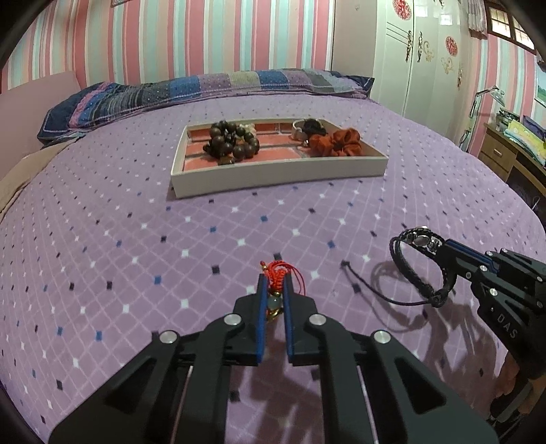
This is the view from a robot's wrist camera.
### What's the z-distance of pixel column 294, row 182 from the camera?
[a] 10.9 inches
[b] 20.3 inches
[a]

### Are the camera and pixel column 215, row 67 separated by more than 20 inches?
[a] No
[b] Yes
[b]

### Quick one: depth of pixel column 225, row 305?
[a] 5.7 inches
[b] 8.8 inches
[a]

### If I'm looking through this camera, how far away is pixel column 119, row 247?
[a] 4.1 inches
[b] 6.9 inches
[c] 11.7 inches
[b]

